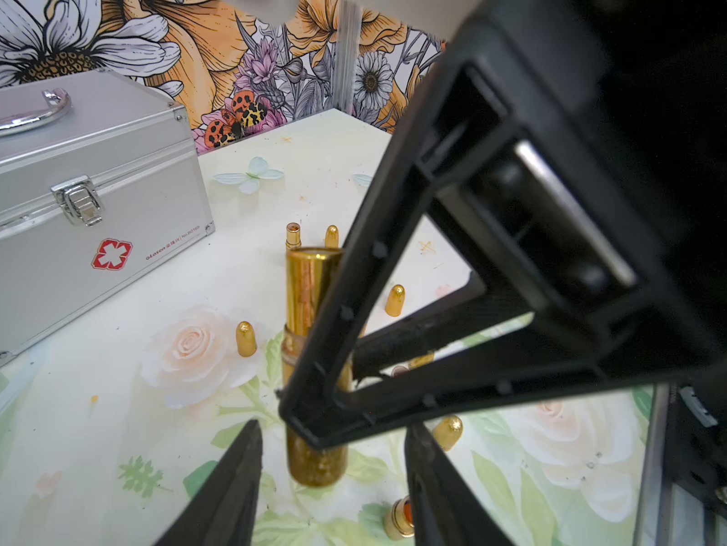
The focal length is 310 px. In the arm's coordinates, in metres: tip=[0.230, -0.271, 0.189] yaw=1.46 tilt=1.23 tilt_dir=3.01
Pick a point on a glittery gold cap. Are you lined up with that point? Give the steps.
Glittery gold cap: at (247, 346)
Spot straight below the gripper: (320, 520)
Offset right in the picture ≈ -0.080 m
Offset up in the picture ≈ 0.129 m
Picture right, in the arm's axes = (cos(yaw), sin(yaw)) = (cos(1.46), sin(1.46)) = (0.111, 0.994)
Picture up, in the arm's axes = (-sin(yaw), cos(yaw)) = (-0.994, 0.111)
Move = offset right × picture right + offset up × picture up = -0.080 × (0.111, 0.994) + 0.129 × (-0.994, 0.111) = (-0.137, -0.065) m
New position = tip + move = (0.230, -0.271) + (-0.137, -0.065) = (0.093, -0.336) m
Distance to move = √((-0.137)² + (-0.065)²) = 0.152 m
Lined up (within 0.02 m)? 0.152 ≥ 0.02, so no
